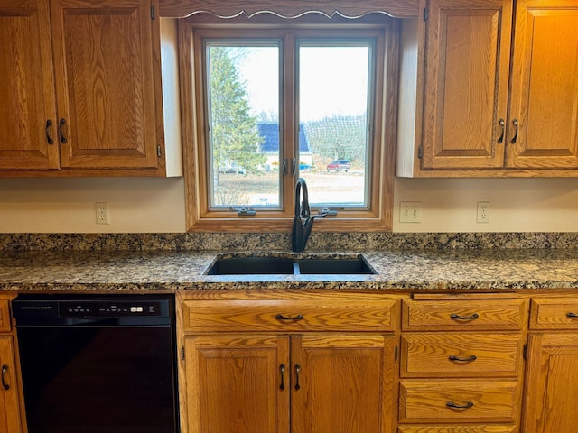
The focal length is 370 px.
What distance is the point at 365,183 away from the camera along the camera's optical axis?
2082 millimetres

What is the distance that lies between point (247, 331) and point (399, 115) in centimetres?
129

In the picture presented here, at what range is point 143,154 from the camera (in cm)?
165

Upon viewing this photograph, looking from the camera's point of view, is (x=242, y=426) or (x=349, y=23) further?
(x=349, y=23)

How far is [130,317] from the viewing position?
145cm

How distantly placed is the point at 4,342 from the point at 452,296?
178 centimetres

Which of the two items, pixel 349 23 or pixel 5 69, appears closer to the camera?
pixel 5 69

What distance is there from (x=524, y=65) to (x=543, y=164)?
1.46ft

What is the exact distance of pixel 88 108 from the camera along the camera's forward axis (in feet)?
5.32

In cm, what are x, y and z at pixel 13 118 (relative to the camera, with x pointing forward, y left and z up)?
(162, 119, 42)

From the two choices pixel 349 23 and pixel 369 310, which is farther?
pixel 349 23

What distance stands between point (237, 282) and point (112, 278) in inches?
19.9

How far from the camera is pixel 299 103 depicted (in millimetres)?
1997

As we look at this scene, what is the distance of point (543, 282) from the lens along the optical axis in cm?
146

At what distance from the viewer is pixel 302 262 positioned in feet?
6.33

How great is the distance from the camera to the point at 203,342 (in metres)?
1.50

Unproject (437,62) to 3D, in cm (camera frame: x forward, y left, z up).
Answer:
(162, -64, 67)

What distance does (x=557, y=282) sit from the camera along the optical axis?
147 cm

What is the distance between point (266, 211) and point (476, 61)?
1.22 meters

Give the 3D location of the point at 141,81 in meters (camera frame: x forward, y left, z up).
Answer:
(1.61, 0.64, 0.58)

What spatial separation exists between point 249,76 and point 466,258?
1441 mm
